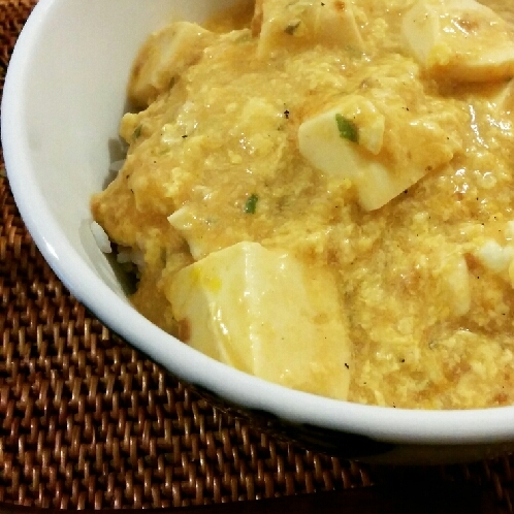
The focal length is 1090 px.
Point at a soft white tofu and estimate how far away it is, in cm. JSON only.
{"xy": [265, 318], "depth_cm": 19.4}
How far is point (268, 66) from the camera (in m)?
0.242
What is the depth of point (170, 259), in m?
0.216
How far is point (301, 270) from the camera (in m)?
0.205
